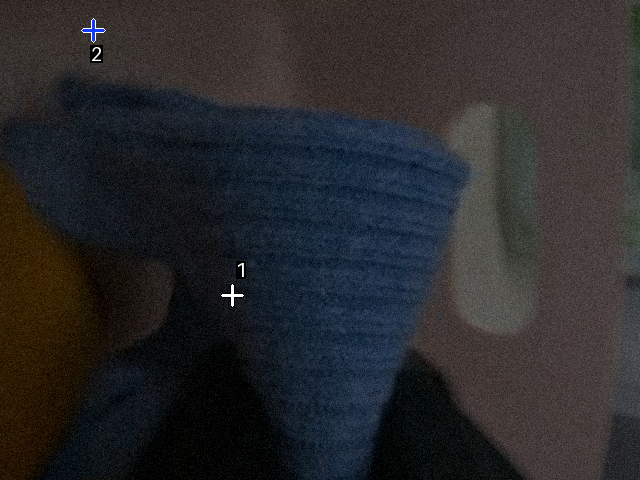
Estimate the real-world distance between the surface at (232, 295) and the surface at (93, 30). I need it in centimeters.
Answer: 11.6 centimeters
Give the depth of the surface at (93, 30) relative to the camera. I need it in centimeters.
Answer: 15.6 centimeters
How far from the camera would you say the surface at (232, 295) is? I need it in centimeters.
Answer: 6.4 centimeters
